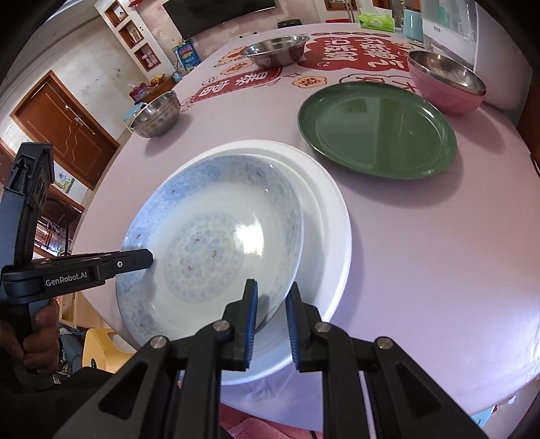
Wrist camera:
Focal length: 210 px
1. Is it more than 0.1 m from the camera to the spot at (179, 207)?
Yes.
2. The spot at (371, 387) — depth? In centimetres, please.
Around 5.5 cm.
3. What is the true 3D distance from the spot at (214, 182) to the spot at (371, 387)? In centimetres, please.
Around 19.1 cm.
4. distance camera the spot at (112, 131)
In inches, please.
Around 91.1 in.
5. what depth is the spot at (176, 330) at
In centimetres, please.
Around 14.5 cm.
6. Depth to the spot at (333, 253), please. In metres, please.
Around 0.127 m.
